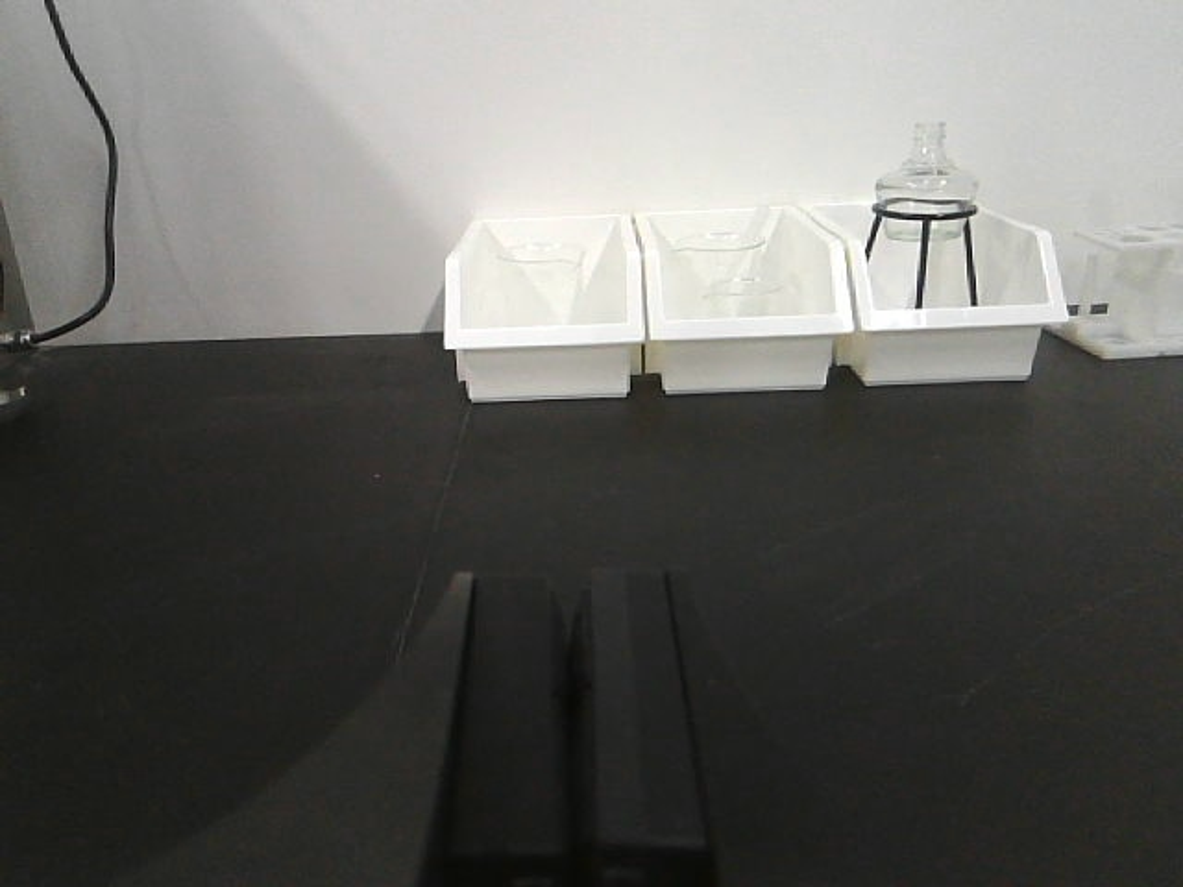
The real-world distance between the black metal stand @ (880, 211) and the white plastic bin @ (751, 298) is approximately 5 in.
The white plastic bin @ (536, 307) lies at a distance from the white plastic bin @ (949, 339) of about 14 in.
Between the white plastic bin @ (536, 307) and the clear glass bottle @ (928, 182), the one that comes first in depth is the clear glass bottle.
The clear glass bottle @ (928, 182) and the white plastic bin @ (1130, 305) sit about 9 in from each other.
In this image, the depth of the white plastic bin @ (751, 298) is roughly 31 in.
